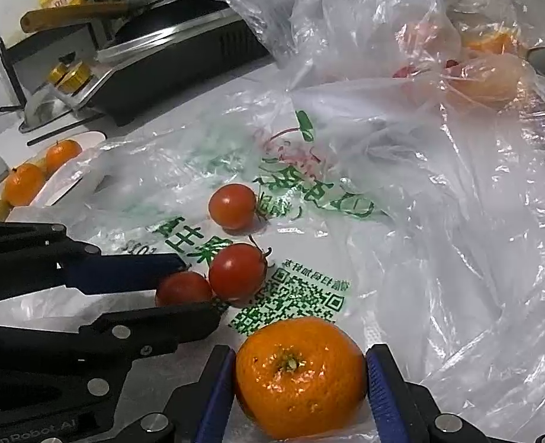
please estimate depth for pixel [311, 9]
No need to be exact.

30 cm

Tell me the distance between the camera and pixel [525, 201]. No need to be exact.

10 cm

between pixel [137, 268] and pixel [64, 149] which is further from camera

pixel [64, 149]

Depth to pixel [343, 269], please. No need to be exact.

18 cm

Report the depth value at pixel [415, 362]. No need to be exact.

13 cm

What is the depth value of pixel [6, 185]? No need to be exact.

29 cm

Give an estimate of the distance between pixel [137, 268] and pixel [64, 149]. No need to be exact.

23 cm

